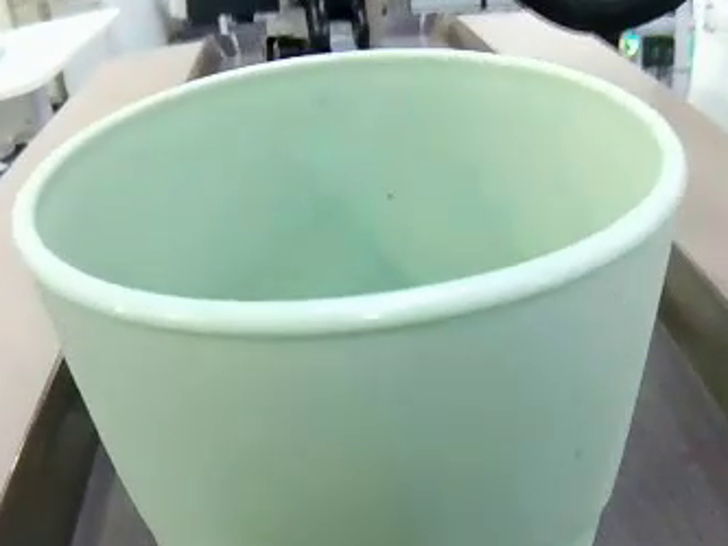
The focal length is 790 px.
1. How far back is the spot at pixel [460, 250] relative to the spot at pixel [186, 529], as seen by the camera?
4.3 cm.
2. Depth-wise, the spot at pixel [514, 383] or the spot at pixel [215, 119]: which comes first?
The spot at pixel [514, 383].
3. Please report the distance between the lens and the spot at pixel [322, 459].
7.1 cm.
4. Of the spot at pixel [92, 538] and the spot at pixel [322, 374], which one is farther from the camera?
The spot at pixel [92, 538].
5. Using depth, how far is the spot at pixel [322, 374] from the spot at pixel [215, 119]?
6.4 cm.
